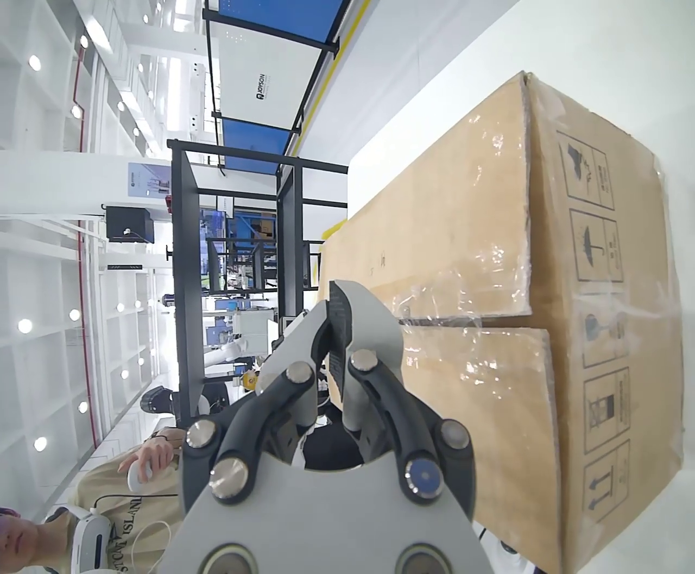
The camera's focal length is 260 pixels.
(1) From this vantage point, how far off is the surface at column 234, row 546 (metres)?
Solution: Estimated at 0.045 m.
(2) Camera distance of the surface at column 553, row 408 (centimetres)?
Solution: That's 10.9 cm.
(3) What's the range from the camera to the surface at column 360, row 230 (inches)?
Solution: Depth: 11.1 in.
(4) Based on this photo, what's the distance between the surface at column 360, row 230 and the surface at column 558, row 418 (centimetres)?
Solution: About 21.9 cm, straight-line.
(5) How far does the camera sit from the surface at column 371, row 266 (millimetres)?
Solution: About 259 mm.
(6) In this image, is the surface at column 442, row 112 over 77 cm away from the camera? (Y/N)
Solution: N
